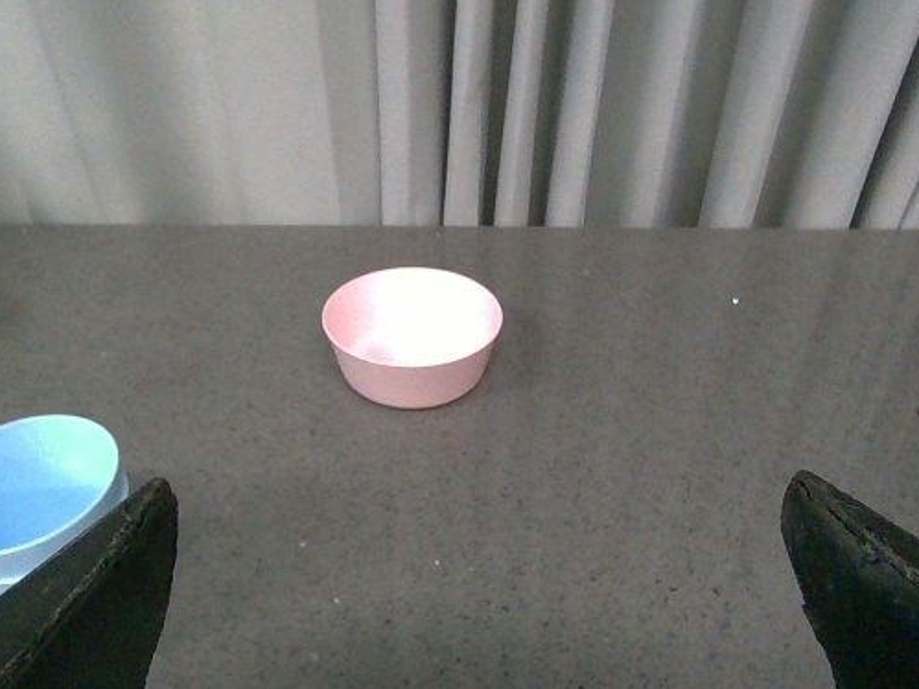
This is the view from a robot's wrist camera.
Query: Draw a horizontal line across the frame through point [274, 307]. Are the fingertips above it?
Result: no
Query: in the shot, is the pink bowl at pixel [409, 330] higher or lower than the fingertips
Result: higher
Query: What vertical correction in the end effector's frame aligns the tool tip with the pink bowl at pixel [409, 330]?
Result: down by 20.1 centimetres
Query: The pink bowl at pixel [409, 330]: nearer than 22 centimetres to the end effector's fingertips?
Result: no
